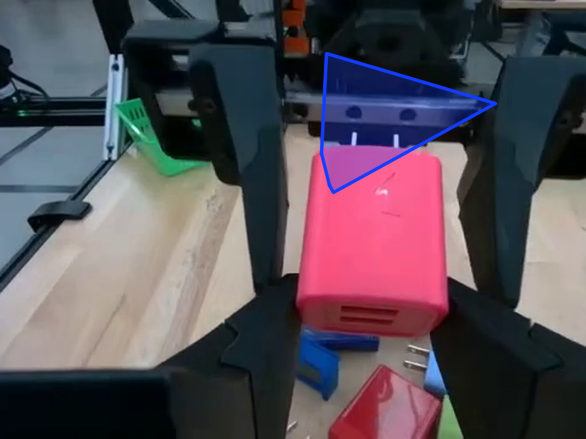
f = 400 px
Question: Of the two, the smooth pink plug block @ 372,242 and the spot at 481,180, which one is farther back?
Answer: the spot at 481,180

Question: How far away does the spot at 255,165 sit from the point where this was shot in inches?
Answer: about 4.4 inches

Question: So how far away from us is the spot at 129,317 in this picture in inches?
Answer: about 13.1 inches

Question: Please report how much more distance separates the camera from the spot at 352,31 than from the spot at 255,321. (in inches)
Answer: about 2.3 inches

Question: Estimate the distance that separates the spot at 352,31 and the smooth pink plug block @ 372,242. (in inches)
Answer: about 3.5 inches

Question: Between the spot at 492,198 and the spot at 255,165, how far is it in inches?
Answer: about 2.6 inches

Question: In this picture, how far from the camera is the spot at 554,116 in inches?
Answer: about 4.3 inches

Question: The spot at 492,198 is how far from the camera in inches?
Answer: about 4.1 inches

